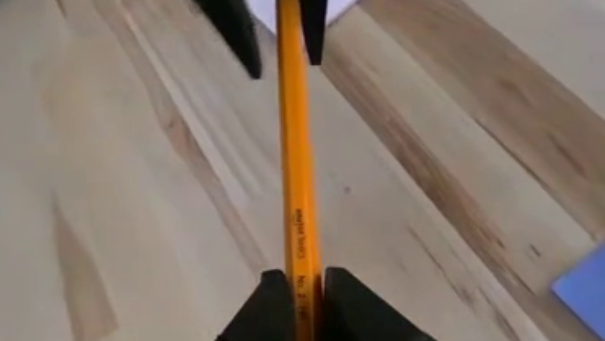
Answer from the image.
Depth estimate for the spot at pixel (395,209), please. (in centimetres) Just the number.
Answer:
28.0
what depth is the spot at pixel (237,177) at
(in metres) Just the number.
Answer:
0.316
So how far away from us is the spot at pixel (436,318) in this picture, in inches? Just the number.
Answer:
9.9
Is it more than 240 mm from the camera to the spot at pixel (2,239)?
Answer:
yes
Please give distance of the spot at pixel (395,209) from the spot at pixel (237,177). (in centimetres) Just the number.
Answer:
9.6
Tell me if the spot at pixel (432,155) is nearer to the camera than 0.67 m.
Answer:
yes
